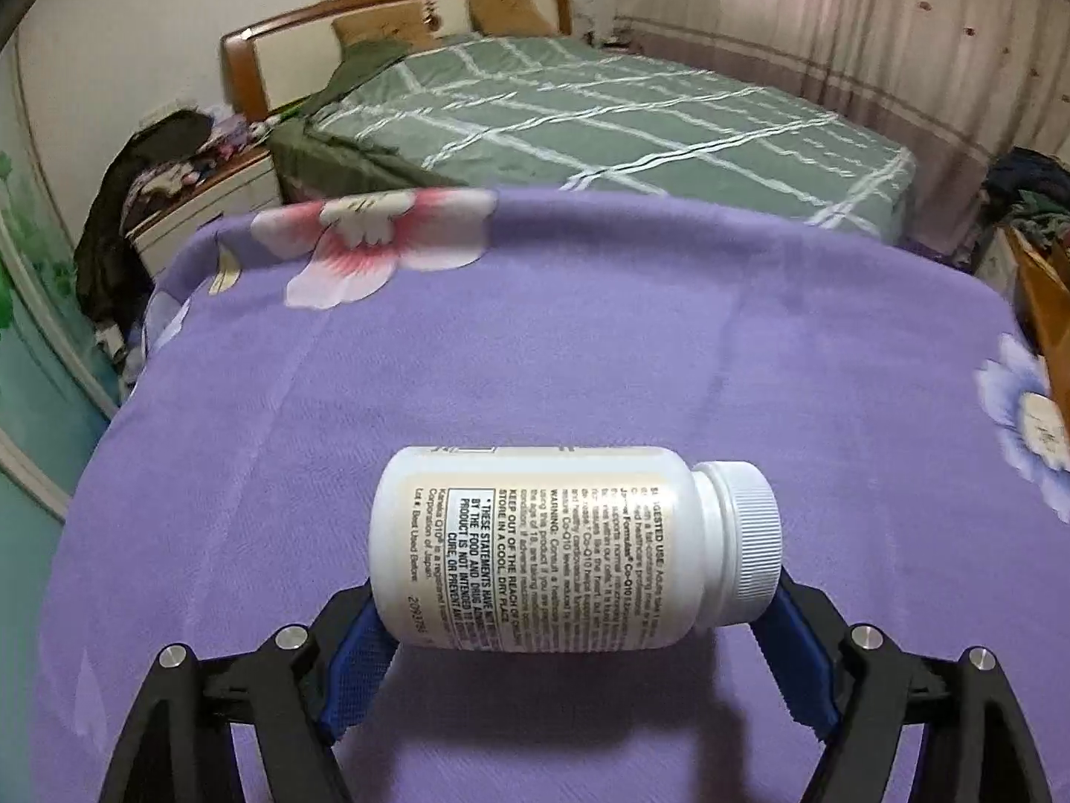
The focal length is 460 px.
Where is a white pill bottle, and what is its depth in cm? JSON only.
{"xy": [568, 546], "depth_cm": 7.9}
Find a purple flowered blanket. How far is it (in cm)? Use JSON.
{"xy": [503, 353], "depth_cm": 18.6}
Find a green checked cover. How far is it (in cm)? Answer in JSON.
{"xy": [605, 122], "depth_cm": 91.3}
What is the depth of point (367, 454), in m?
0.155
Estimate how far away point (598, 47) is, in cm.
223.1
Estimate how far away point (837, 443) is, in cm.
16.4
